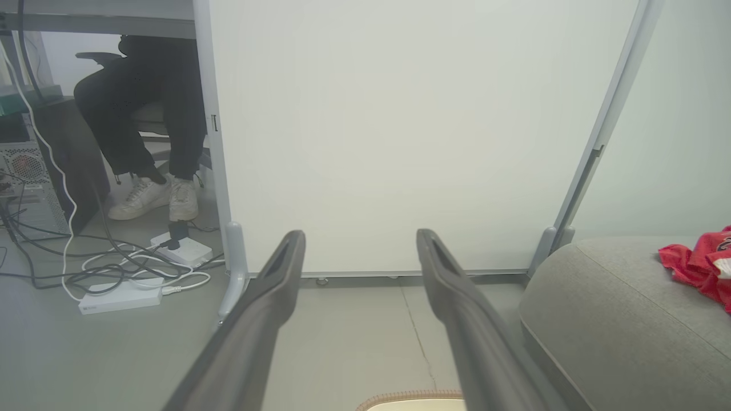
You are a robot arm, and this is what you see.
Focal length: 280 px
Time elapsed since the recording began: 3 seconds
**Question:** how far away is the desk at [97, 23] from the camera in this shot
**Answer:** 665mm

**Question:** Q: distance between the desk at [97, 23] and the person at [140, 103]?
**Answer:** 483mm

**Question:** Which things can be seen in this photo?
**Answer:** White panel, cables, power strips, desk, person's legs, white shoes, computer equipment, grey upholstered furniture, red fabric

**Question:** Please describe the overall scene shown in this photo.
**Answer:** The photo shows an indoor space with a large white panel standing on a pale floor, viewed between two grey gripper fingers. On the left, the legs of a seated person are visible beneath a desk, near tangled cables and computer equipment. On the right, there is a grey upholstered piece of furniture with a red fabric item on it.

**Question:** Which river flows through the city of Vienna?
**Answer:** The Danube

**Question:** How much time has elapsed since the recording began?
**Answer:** 3 seconds

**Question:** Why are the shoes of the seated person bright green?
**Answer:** The shoes of the seated person are in fact white, not bright green.

